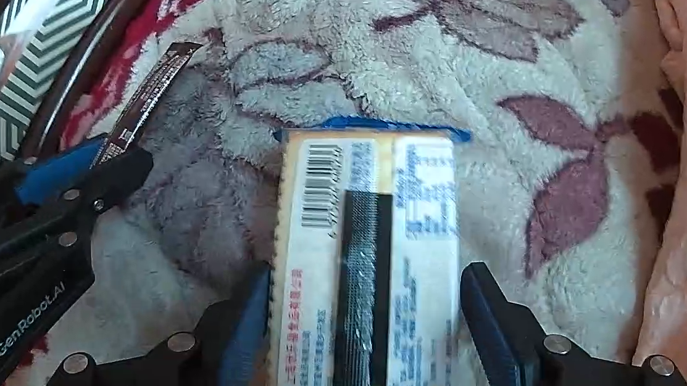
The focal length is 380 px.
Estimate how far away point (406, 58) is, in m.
0.16
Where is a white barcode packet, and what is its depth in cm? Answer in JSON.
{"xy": [363, 354], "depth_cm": 9.8}
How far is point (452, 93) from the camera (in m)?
0.15
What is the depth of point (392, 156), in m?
0.12
